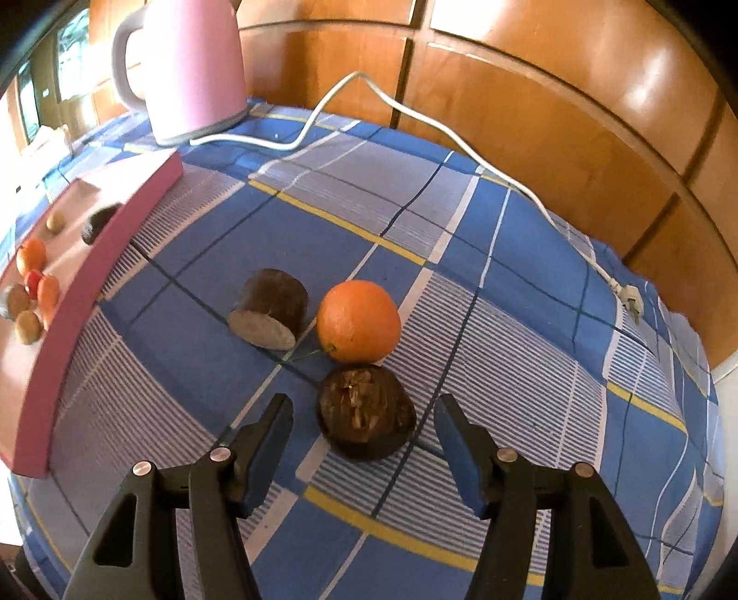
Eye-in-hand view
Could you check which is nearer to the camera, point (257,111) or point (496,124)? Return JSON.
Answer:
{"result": "point (496,124)"}
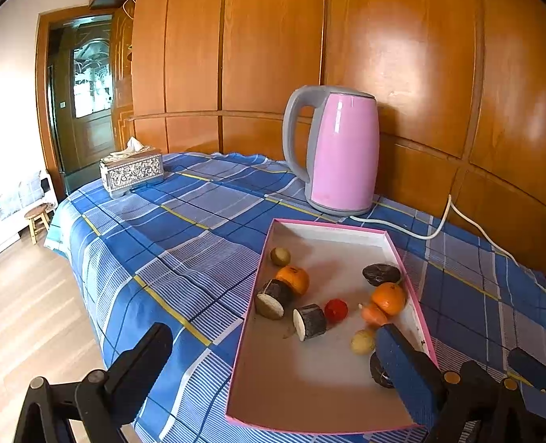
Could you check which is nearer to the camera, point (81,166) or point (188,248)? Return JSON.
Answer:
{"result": "point (188,248)"}
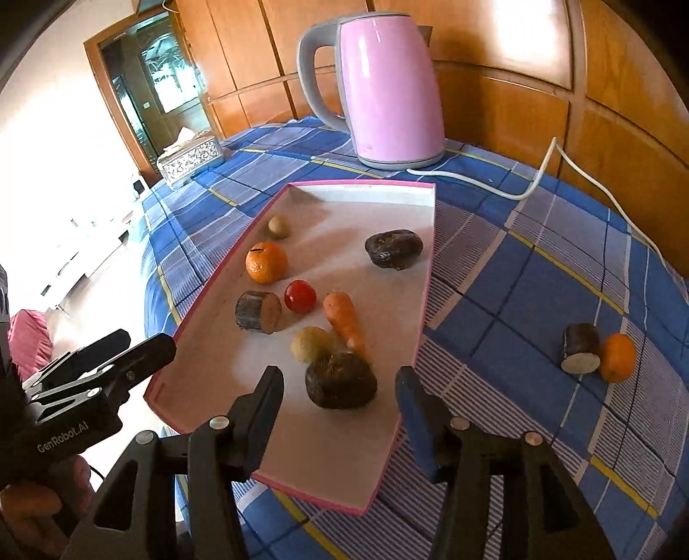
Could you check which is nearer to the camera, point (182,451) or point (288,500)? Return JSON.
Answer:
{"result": "point (182,451)"}
